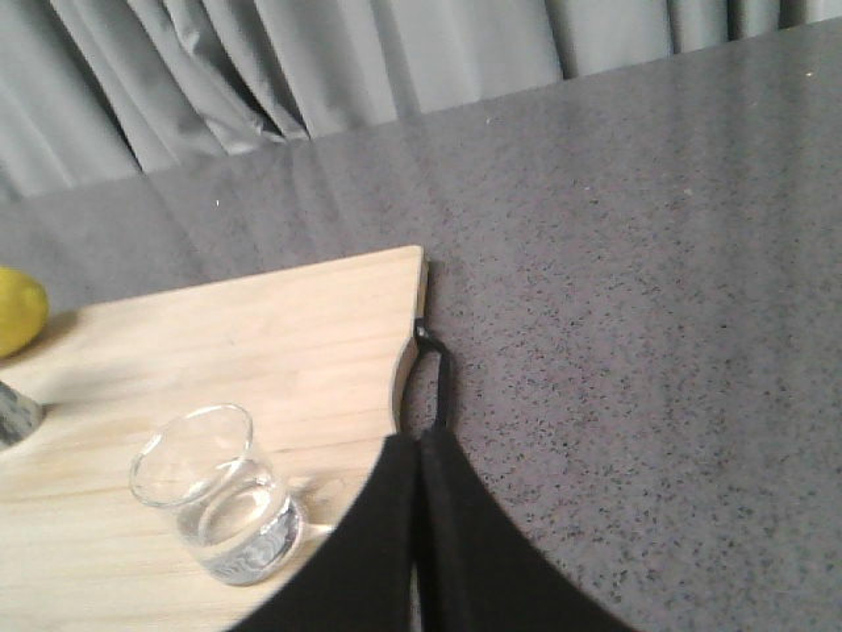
**Question:** Along the approach vector, what's the offset from the TCP to the lemon?
A) 67.4 cm
B) 16.1 cm
C) 32.9 cm
**Answer:** C)

**Question:** How far do I shift left or right to line up with the lemon?
A) left 27.6 cm
B) right 27.6 cm
**Answer:** A)

